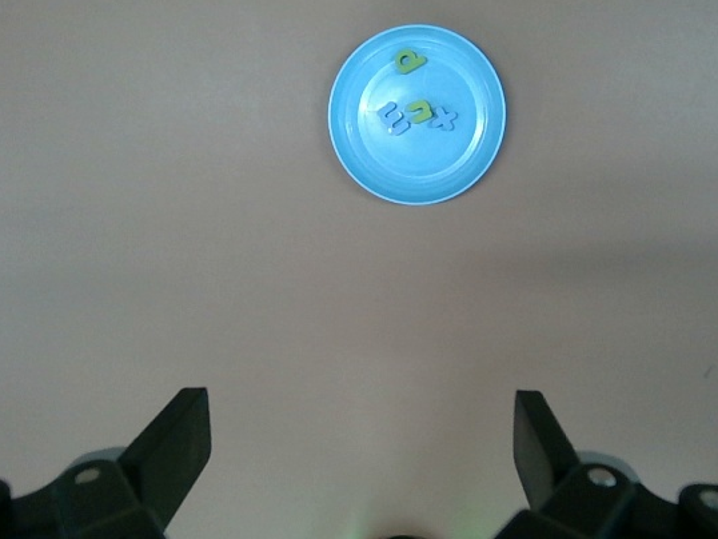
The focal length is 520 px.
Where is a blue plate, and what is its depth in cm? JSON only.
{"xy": [417, 168], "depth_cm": 60.9}
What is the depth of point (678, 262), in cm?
61.1
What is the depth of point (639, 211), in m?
0.604
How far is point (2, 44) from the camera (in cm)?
62.6
